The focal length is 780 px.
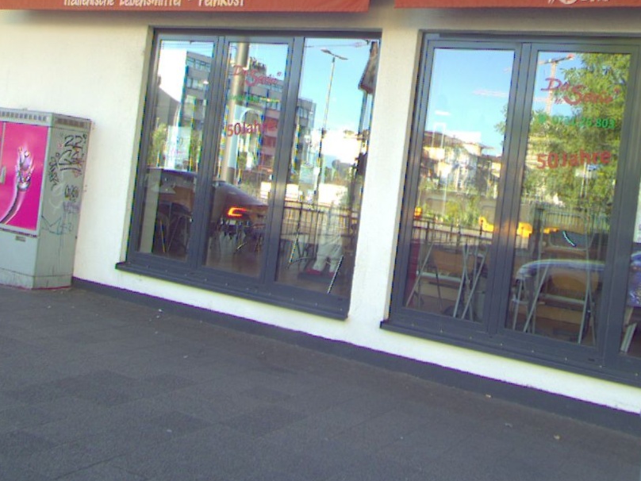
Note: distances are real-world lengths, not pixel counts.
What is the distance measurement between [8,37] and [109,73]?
66.1 inches

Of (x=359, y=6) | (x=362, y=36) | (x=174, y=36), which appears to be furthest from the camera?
(x=174, y=36)

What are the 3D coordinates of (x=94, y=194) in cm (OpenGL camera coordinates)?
(-235, 47, -822)

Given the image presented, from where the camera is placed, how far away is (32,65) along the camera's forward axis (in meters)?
8.77

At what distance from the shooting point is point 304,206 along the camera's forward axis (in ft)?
34.6

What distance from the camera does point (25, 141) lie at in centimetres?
798

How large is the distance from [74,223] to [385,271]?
3.58 meters

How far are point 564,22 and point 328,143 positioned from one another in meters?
12.6

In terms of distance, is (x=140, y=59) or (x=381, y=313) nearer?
(x=381, y=313)

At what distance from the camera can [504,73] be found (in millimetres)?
13638

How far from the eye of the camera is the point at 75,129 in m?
8.03

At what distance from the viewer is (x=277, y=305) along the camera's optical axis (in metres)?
6.93

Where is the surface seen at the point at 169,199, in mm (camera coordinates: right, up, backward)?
(-1803, 473, -9429)

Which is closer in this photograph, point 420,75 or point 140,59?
point 420,75

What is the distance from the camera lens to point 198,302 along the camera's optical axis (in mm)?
7469

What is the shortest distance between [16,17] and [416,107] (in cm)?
514

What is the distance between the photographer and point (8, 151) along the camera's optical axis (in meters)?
8.13

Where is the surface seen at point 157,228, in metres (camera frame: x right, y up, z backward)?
(-1.72, 0.13, -8.35)

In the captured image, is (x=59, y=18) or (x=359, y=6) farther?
(x=59, y=18)

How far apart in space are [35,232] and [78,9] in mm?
2180

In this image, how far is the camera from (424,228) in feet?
22.5

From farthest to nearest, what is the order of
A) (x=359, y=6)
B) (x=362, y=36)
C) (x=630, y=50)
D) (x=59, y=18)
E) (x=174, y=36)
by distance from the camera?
(x=59, y=18) → (x=174, y=36) → (x=362, y=36) → (x=359, y=6) → (x=630, y=50)

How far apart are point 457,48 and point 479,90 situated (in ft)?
33.6
